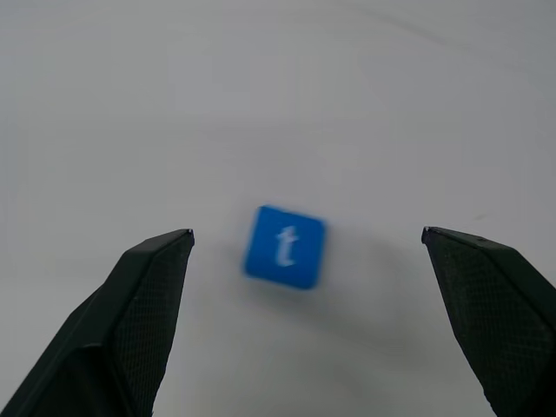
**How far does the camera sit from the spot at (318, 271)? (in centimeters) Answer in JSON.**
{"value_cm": 13}

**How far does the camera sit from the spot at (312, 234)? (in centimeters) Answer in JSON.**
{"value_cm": 14}

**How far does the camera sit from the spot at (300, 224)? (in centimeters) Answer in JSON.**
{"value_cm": 14}

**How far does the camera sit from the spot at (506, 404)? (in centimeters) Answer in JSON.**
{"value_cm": 7}

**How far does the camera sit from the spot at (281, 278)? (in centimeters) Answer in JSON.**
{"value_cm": 13}

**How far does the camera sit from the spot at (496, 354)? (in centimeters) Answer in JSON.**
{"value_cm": 7}

